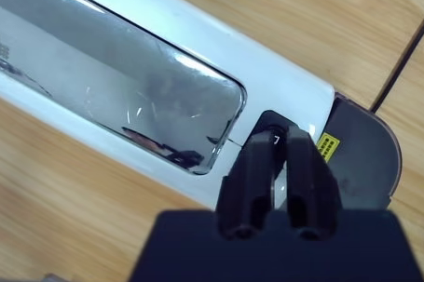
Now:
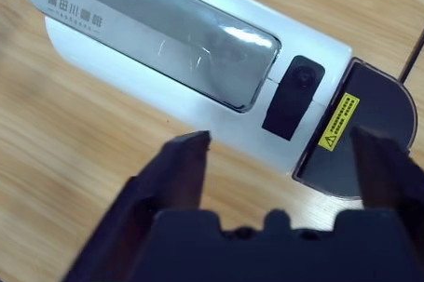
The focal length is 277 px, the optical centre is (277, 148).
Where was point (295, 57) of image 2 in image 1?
[264, 112]
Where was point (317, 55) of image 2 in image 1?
[289, 106]
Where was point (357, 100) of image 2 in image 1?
[337, 141]
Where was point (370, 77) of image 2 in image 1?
[353, 116]
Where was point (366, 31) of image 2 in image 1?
[352, 32]
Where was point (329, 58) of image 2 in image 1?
[306, 112]
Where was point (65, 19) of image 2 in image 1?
out of view
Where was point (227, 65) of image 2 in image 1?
[177, 119]
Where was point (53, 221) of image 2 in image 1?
[2, 227]
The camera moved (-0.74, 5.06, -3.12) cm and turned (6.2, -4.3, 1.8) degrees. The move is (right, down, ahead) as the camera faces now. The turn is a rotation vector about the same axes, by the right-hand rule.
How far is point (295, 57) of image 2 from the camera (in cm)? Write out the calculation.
In image 1: (264, 112)
Lens distortion: small
Corrected for the turn = (264, 112) rotated by (-6.2, 4.3, -1.8) degrees = (284, 142)
Parallax in y = 142 - 57 = 85 px
Pixels from centre = 142 - 148 = -6 px
Depth = (focal length · move down - pixels from centre · move ahead) / parallax = (277 · 5.06 - (-6) · (-3.12)) / 85 = (1401.62 - 18.72) / 85 = 1382.9 / 85 = 16.3 cm
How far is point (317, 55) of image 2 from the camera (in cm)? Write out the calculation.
In image 1: (289, 106)
Lens distortion: small
Corrected for the turn = (289, 106) rotated by (-6.2, 4.3, -1.8) degrees = (309, 135)
Parallax in y = 135 - 55 = 80 px
Pixels from centre = 135 - 148 = -13 px
Depth = (focal length · move down - pixels from centre · move ahead) / parallax = (277 · 5.06 - (-13) · (-3.12)) / 80 = (1401.62 - 40.56) / 80 = 1361.06 / 80 = 17.0 cm
